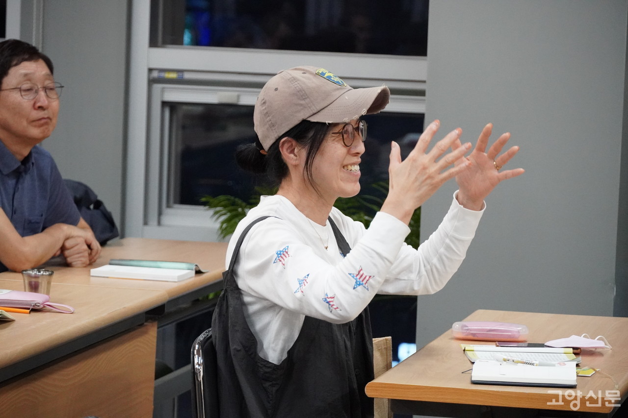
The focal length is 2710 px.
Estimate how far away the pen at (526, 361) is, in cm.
524.2
